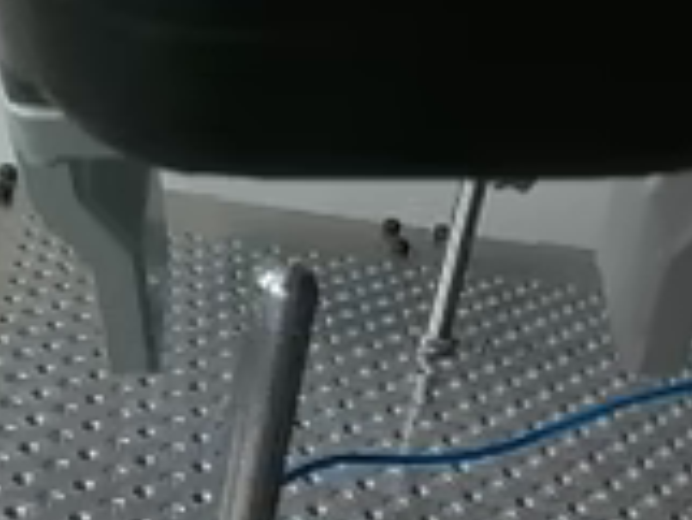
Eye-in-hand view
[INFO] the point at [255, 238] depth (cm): 67.8
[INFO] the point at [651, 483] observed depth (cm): 51.5
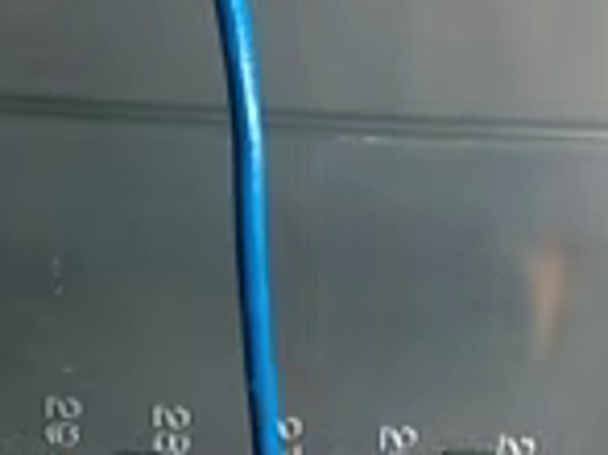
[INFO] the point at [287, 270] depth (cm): 20.8
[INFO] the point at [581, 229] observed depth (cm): 19.9
